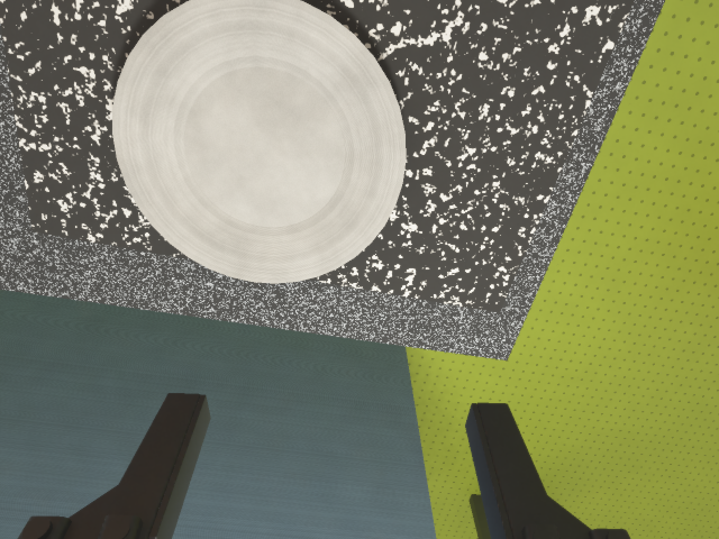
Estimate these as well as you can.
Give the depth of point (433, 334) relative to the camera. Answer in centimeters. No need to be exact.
about 46 cm

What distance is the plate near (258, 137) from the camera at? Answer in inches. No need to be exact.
about 14 in

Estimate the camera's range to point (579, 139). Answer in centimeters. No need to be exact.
about 37 cm

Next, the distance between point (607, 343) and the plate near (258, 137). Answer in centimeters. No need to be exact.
about 121 cm

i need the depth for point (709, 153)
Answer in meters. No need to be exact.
about 0.99 m

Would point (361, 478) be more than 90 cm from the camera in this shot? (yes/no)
no

